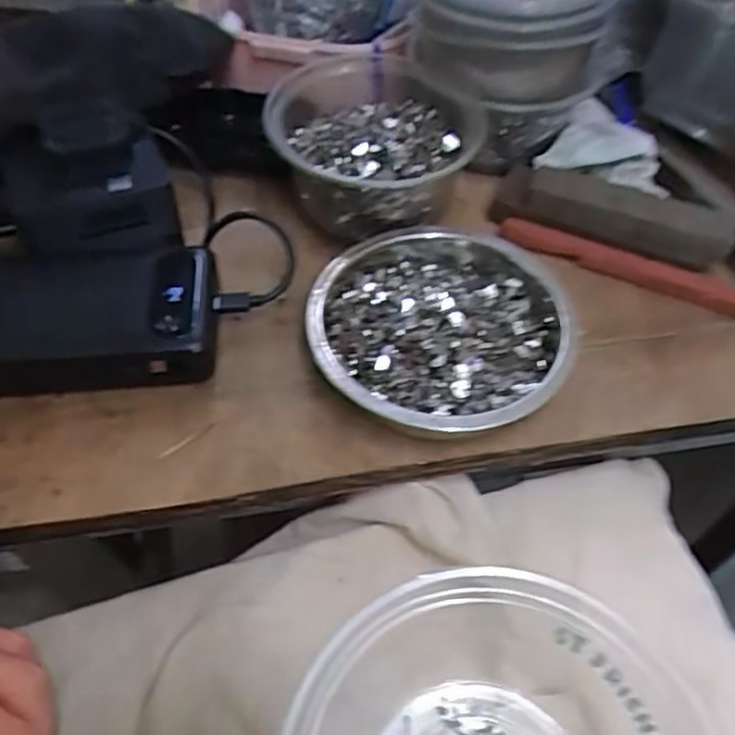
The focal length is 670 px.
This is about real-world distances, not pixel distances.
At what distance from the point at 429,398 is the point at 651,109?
263mm

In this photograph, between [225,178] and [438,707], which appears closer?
[438,707]

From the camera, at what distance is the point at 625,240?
0.369 meters

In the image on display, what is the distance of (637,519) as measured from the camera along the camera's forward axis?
1.060ft

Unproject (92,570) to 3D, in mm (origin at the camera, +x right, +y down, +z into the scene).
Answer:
(-142, 105, 351)

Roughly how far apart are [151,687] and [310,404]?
13.2cm

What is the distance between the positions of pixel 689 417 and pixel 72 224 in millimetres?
318

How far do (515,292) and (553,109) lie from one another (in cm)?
11.2

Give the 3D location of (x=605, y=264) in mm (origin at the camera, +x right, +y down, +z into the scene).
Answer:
(133, -57, 372)

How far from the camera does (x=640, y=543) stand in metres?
0.314

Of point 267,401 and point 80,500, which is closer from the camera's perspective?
point 80,500

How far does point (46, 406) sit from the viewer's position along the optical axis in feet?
1.028

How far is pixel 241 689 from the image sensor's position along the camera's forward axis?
10.37 inches

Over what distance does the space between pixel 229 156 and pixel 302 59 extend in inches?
2.92

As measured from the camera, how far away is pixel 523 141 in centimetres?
39.7

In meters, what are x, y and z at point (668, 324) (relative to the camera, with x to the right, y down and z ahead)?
(0.158, -0.023, 0.350)

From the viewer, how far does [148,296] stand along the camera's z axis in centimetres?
32.5

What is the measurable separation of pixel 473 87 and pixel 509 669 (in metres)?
0.311

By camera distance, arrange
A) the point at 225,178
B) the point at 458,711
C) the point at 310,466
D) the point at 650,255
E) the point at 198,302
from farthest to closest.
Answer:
the point at 225,178 → the point at 650,255 → the point at 198,302 → the point at 310,466 → the point at 458,711

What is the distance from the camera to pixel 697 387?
1.064ft

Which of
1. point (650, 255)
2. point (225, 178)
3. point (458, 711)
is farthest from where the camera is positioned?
point (225, 178)

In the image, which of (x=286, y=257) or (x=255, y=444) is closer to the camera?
(x=255, y=444)

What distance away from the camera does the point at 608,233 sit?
1.217 feet
